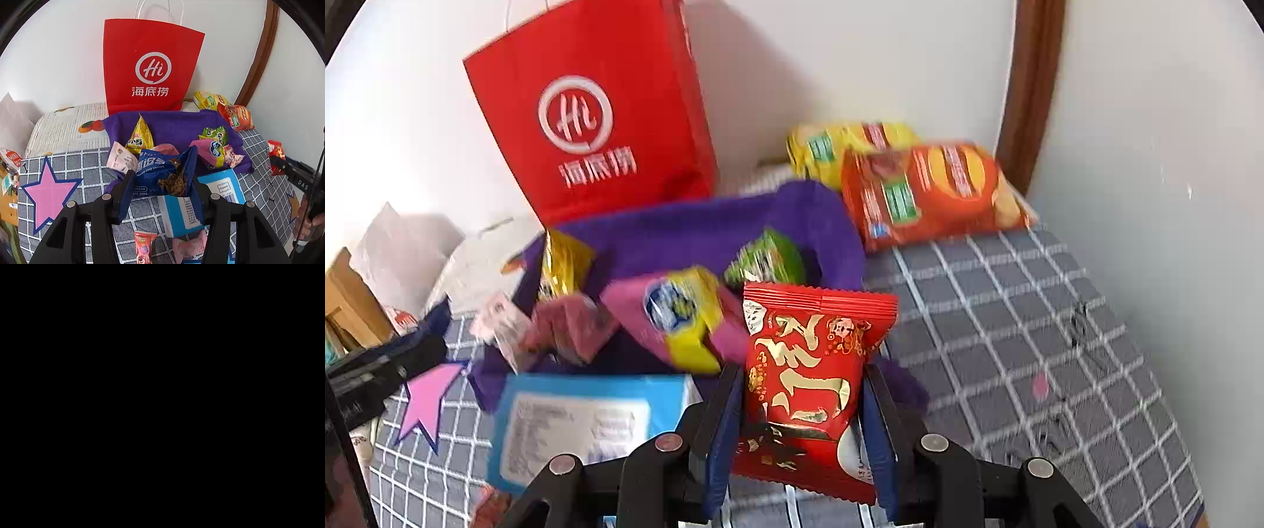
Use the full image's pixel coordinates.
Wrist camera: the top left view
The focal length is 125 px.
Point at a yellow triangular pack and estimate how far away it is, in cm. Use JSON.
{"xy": [140, 136], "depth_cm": 25.6}
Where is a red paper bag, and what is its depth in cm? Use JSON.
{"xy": [150, 67], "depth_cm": 24.4}
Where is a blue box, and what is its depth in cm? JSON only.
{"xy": [224, 189], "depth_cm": 18.9}
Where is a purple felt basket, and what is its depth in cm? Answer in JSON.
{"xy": [175, 122], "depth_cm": 35.3}
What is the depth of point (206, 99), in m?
0.421
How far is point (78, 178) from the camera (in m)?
0.210
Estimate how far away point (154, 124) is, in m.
0.335
